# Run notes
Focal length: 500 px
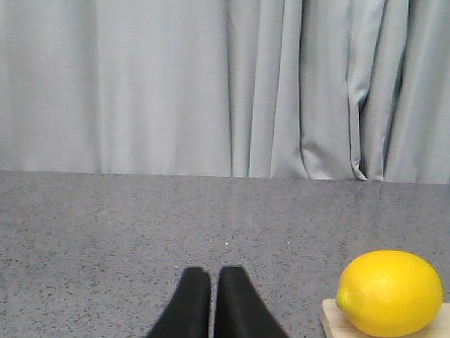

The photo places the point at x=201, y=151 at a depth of 74.3 cm.
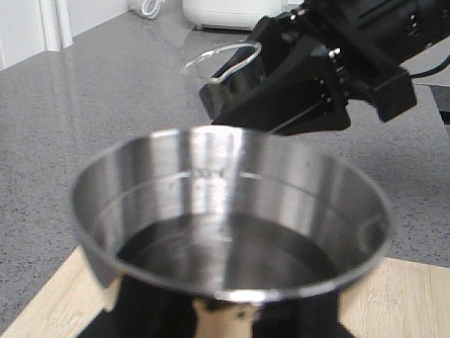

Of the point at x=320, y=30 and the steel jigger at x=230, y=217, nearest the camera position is the steel jigger at x=230, y=217.
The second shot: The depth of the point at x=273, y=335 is 6.4 cm.
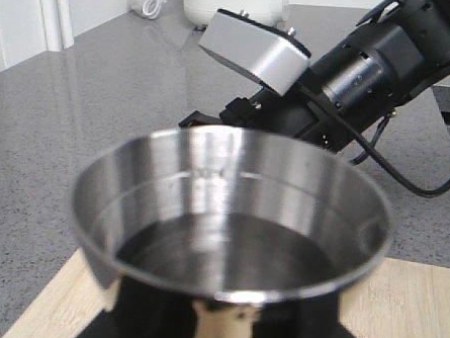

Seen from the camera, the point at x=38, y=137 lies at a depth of 55.3 cm.
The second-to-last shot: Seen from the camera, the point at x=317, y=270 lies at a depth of 10.6 cm.
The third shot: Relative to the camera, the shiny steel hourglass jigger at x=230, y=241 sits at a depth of 11.7 cm.
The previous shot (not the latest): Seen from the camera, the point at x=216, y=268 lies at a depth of 10.8 cm.
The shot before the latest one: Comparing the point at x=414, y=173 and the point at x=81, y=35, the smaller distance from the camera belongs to the point at x=414, y=173.
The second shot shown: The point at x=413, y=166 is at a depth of 51.9 cm.
